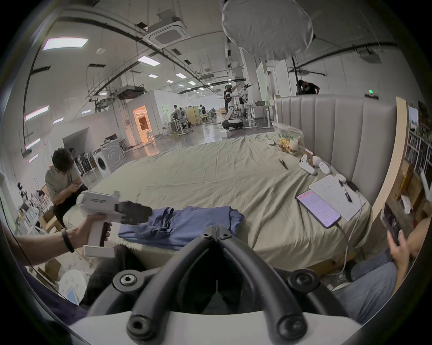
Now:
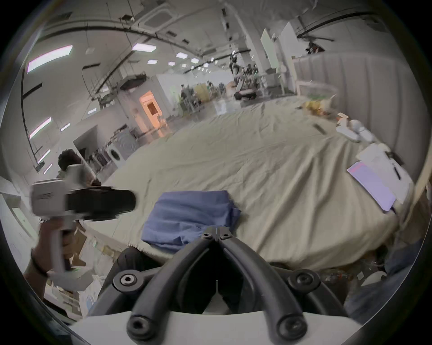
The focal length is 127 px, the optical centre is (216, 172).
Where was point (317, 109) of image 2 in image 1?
[286, 147]
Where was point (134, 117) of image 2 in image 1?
[124, 128]
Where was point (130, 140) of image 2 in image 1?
[118, 152]
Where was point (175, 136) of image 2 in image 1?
[163, 158]
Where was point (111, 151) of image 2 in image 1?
[98, 159]
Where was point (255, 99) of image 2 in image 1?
[242, 129]
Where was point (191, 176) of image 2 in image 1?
[175, 195]
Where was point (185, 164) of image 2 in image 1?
[171, 185]
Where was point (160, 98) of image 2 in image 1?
[153, 114]
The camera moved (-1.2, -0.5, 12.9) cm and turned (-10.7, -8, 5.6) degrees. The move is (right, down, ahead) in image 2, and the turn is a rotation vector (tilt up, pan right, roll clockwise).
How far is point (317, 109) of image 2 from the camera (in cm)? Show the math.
In image 1: (286, 147)
Lens distortion: too large to triangulate
Depth by eye ≈ 44.3 cm
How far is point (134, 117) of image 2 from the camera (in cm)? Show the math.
In image 1: (124, 128)
Lens distortion: too large to triangulate
Depth by eye ≈ 633.0 cm
